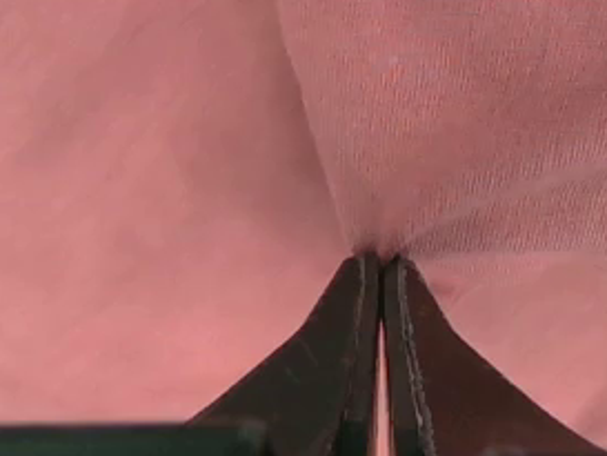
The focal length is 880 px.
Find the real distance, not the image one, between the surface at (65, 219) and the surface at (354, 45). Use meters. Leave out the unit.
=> 0.066
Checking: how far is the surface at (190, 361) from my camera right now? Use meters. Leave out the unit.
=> 0.192
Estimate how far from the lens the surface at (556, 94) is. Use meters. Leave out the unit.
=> 0.146
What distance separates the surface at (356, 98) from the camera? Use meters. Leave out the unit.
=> 0.143
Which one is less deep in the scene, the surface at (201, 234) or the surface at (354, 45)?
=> surface at (354, 45)
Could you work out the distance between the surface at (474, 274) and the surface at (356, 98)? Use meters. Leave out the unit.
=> 0.053
